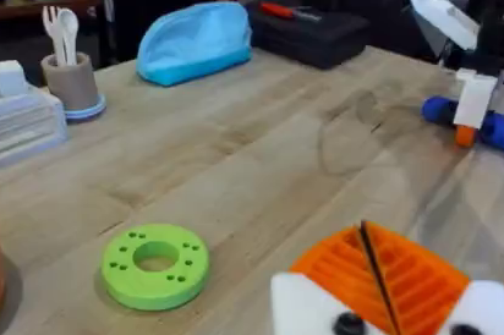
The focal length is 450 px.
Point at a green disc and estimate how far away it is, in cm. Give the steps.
Location: (148, 290)
Opposite edges: (102, 267), (208, 267)
Apparent size = 208 - 102 = 106 px
Physical size ≈ 8.5 cm
Distance = focal length * physical size / apparent size = 450 * 8.5 / 106 = 36.1 cm
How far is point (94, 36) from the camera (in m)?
2.884
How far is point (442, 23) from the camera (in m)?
0.567
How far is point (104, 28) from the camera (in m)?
2.698
